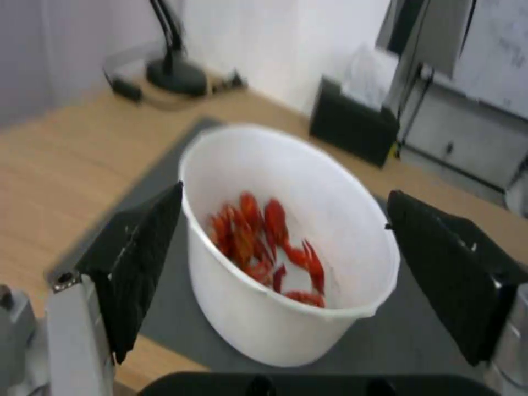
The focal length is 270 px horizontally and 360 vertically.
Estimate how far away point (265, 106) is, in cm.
71.3
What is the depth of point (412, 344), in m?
0.330
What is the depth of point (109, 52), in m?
0.798
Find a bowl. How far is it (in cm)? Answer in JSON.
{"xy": [258, 313], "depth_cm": 21.1}
